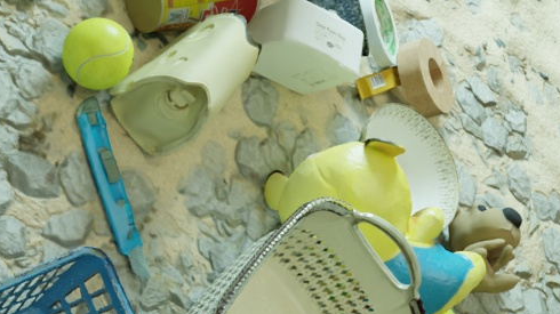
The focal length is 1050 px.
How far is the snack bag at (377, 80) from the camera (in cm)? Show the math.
Edge pixels: (357, 90), (398, 76)
Physical size ≈ 5.1 cm
Apparent size = √((398 - 357)² + (90 - 76)²) = 43 px
Depth = focal length × physical size / apparent size = 1050 × 5.1 / 43 = 124.5 cm
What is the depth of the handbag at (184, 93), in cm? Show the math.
Edge pixels: (118, 122), (247, 22)
Physical size ≈ 15.3 cm
Apparent size = √((247 - 118)² + (122 - 22)²) = 163 px
Depth = focal length × physical size / apparent size = 1050 × 15.3 / 163 = 98.6 cm
